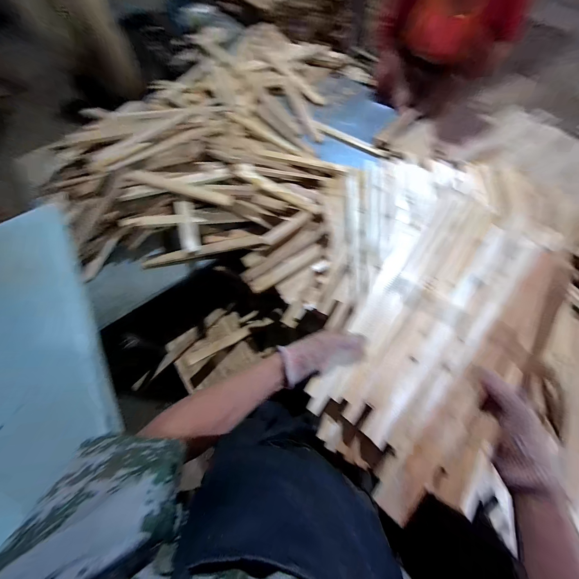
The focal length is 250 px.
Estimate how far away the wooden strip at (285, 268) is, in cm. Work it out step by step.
Opposite edges: (251, 289), (322, 248)
True size ≈ 27.1 cm
Size in the image = √((322 - 251)² + (289 - 248)²) = 82 px
Distance = focal length · true size / size in the image = 250 · 27.1 / 82 = 82.6 cm
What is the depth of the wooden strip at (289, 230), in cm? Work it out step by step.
Opposite edges: (263, 243), (310, 213)
True size ≈ 19.6 cm
Size in the image = √((310 - 263)² + (243 - 213)²) = 56 px
Distance = focal length · true size / size in the image = 250 · 19.6 / 56 = 87.5 cm
